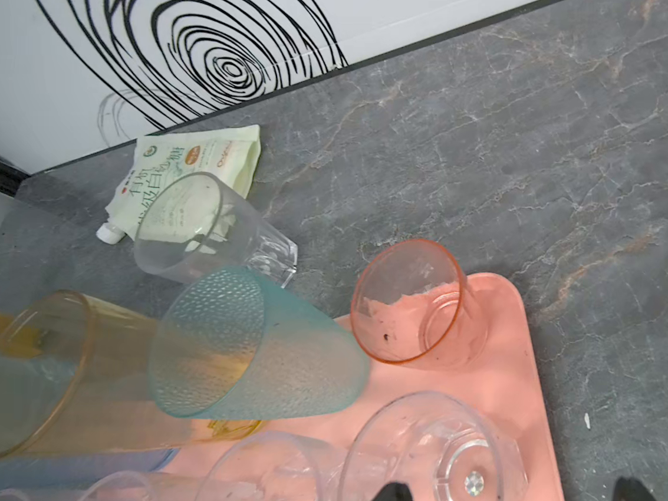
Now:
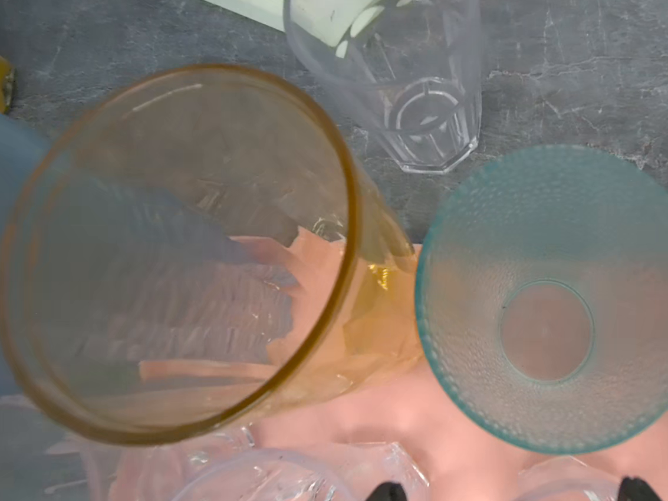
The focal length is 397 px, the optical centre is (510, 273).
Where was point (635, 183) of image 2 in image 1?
[243, 275]
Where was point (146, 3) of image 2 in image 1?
[113, 257]
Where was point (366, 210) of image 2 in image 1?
[96, 333]
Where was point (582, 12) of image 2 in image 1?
[352, 163]
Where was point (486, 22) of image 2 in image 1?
[298, 192]
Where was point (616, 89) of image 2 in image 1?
[375, 202]
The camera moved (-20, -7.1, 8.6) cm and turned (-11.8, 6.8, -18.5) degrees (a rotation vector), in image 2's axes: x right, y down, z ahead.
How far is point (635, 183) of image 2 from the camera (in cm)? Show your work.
Match in image 1: (243, 275)
Lens distortion: small
With the camera's turn undone = (243, 275) rotated by (11.8, -6.8, 18.5) degrees = (184, 83)
Shift in x = 184 − 635 = -451 px
Pixels from centre = 184 − 510 = -326 px
Depth = (focal length × move right − pixels from centre × move ahead) ÷ shift = (397 × (-20) − (-326) × 8.6) ÷ (-451) = (-7940 − (-2803.6)) ÷ (-451) = -5136.4 ÷ (-451) = 11.4 cm
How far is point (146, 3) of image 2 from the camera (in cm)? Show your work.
Match in image 1: (113, 257)
Lens distortion: small, but non-square pixels can throw off triangulation
Depth by eye ≈ 28.9 cm
